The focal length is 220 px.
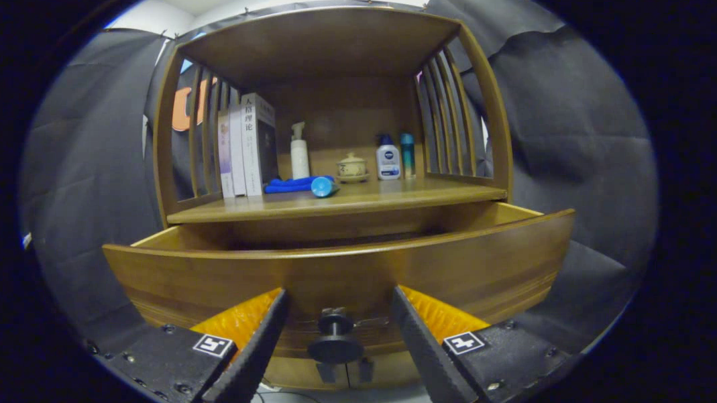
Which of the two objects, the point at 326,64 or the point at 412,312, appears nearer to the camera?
the point at 412,312

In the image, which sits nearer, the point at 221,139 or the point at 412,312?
the point at 412,312

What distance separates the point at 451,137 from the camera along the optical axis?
444 mm

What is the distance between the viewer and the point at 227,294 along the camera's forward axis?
127mm

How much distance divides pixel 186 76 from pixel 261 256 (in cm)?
130.6

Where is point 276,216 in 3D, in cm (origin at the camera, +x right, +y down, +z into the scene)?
(-10.1, 2.1, 25.1)

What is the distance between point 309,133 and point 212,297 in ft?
1.774

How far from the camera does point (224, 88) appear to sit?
1.363 ft

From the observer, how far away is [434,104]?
46.5 cm

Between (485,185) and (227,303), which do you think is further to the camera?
(485,185)

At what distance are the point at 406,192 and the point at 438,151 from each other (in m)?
0.251

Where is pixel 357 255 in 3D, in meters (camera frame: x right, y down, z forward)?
(0.000, 0.039, 0.131)

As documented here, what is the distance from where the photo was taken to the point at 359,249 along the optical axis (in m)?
0.133

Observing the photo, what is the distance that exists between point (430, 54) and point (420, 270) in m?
0.563

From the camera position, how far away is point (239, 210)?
0.259 metres

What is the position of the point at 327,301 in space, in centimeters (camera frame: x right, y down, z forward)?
(-2.0, 8.1, 13.6)

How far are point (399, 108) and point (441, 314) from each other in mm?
614

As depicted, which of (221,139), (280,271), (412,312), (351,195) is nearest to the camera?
(412,312)

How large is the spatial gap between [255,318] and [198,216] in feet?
0.748

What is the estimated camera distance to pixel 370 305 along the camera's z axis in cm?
14.0

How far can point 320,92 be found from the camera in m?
0.546

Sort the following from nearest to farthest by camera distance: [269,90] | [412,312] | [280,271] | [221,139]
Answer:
[412,312], [280,271], [221,139], [269,90]

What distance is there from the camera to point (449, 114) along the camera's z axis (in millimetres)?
436
